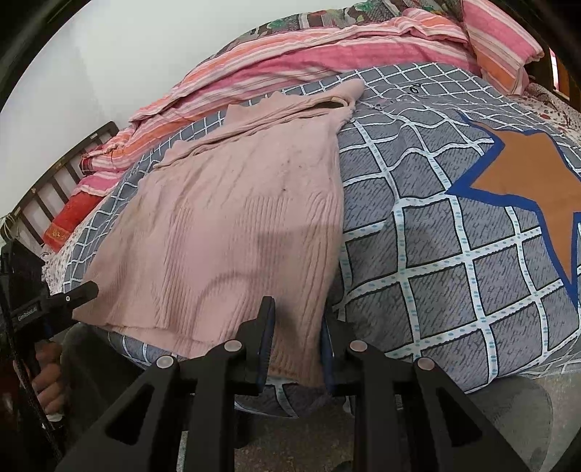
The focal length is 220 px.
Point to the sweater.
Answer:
[232,225]

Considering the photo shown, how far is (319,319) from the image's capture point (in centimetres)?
9.7

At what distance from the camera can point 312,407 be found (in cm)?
9.6

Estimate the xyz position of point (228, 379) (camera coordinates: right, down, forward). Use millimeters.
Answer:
(-22, 43, 61)

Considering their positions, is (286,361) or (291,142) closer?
(286,361)

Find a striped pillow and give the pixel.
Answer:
[500, 48]

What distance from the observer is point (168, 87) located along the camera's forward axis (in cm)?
71.6

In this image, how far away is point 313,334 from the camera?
9.7 centimetres

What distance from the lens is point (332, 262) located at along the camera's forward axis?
0.11m

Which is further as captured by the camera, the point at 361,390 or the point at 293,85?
the point at 293,85

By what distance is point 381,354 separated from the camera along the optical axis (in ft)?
0.23

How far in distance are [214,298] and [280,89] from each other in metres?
0.50

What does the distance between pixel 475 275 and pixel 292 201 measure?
0.11 metres

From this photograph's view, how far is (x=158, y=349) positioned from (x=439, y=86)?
1.734 ft

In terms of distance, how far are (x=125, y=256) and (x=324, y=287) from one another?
0.21m

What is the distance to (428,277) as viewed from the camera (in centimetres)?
9.3

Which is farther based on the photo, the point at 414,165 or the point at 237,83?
the point at 237,83

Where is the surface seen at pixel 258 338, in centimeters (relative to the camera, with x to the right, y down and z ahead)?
(-1.4, 3.6, 8.3)

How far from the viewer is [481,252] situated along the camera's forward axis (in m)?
0.09
